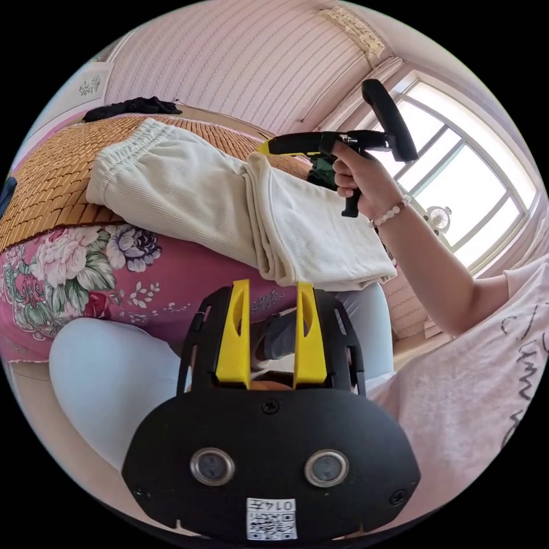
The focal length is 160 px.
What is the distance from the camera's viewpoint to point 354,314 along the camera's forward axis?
0.404 meters

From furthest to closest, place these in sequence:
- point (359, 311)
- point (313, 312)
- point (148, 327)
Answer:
point (359, 311) → point (148, 327) → point (313, 312)

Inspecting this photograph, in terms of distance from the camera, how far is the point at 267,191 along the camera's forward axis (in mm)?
237

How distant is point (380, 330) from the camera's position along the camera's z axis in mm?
363

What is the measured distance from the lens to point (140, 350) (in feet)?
0.487

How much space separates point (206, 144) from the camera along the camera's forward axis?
22.0 centimetres

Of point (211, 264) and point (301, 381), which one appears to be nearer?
point (301, 381)

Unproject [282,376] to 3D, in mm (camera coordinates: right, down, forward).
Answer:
(22, 364, 545)

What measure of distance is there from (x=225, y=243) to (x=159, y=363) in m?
0.182

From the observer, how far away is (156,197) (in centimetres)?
14.1

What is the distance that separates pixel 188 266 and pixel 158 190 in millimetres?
106

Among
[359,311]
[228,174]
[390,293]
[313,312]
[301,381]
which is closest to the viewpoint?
[301,381]

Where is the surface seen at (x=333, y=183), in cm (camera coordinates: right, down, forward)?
(26.4, -45.0, 64.8)

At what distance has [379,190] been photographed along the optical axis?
175 mm

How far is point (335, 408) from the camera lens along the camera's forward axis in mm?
44

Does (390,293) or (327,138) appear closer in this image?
(327,138)

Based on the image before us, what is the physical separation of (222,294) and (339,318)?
2.94 inches

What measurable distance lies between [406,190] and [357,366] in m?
2.189

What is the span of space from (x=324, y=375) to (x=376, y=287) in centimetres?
46.9

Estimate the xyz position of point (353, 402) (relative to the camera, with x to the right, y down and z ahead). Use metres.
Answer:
(0.028, 0.045, 0.045)

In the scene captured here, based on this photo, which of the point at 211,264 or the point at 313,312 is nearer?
the point at 313,312

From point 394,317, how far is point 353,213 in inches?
71.41

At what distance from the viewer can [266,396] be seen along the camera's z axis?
0.049 m
